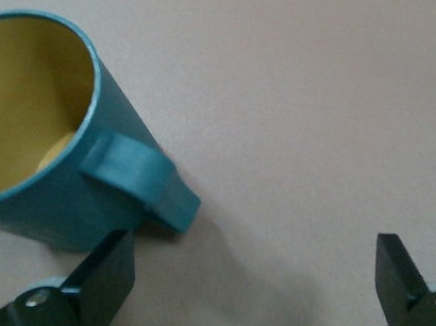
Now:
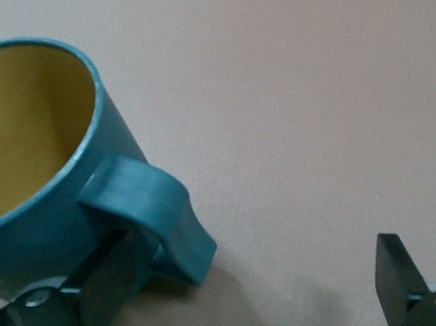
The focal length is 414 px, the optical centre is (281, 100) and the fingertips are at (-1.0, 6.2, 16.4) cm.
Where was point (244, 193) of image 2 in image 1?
[226, 142]
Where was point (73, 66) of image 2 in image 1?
[71, 38]
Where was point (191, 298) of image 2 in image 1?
[178, 242]
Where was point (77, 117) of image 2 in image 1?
[75, 73]
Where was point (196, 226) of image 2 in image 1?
[181, 188]
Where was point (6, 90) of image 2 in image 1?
[9, 52]
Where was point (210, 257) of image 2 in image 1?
[194, 211]
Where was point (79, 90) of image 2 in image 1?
[77, 58]
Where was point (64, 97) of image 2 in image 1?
[62, 58]
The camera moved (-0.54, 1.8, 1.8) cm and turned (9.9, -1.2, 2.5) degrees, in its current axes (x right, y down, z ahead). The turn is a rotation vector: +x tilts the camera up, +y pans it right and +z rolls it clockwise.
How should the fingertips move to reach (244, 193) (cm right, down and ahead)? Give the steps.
In image 1: (226, 142)
Lens distortion: small
Corrected for the turn = (226, 142) rotated by (-9.9, 1.2, -2.5) degrees = (237, 218)
Shift in y = 218 - 193 = 25 px
Pixels from centre = 218 - 100 = 118 px
Depth = (focal length × move down - pixels from centre × move ahead) / shift = (414 × 1.8 - 118 × 1.8) / 25 = (745.2 - 212.4) / 25 = 532.8 / 25 = 21.3 cm
Right of the camera = (x - centre x) × depth / focal length = (244 - 281) × 21.3 / 414 = -1.9 cm
Down from the camera = (y - centre y) × depth / focal length = (193 - 100) × 21.3 / 414 = 4.8 cm
Offset = (right, down, depth) - fingertips = (-1.9, 4.8, 21.3) - (-1.0, 6.2, 16.4) = (-0.9, -1.4, 4.9) cm
Between the fingers? no
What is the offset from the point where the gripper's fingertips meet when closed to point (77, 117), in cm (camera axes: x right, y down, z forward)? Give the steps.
In image 1: (75, 73)
Lens distortion: small
Corrected for the turn = (75, 73) rotated by (-9.9, 1.2, -2.5) degrees = (85, 153)
Shift in y = 153 - 117 = 36 px
Pixels from centre = 153 - 100 = 53 px
Depth = (focal length × move down - pixels from centre × move ahead) / shift = (414 × 1.8 - 53 × 1.8) / 36 = (745.2 - 95.4) / 36 = 649.8 / 36 = 18.0 cm
Right of the camera = (x - centre x) × depth / focal length = (77 - 281) × 18.0 / 414 = -8.9 cm
Down from the camera = (y - centre y) × depth / focal length = (117 - 100) × 18.0 / 414 = 0.7 cm
Offset = (right, down, depth) - fingertips = (-8.9, 0.7, 18.0) - (-1.0, 6.2, 16.4) = (-7.9, -5.5, 1.6) cm
Between the fingers? no
